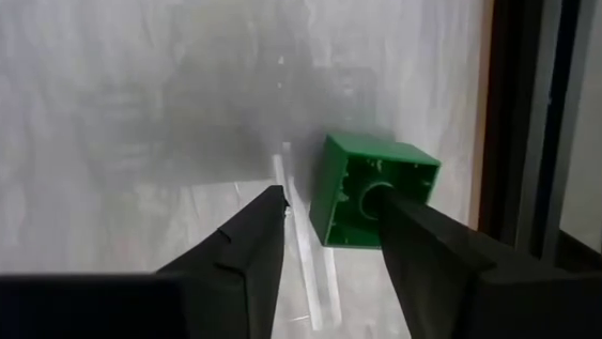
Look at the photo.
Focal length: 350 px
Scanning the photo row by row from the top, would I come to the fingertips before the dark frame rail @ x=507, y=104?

no

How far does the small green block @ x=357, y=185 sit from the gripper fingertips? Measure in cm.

about 1.2 cm

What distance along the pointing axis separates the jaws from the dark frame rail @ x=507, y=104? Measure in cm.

about 3.1 cm

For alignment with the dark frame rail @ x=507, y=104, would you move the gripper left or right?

right

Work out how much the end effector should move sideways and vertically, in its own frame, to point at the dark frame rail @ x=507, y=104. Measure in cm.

right: 6.9 cm, then up: 2.6 cm

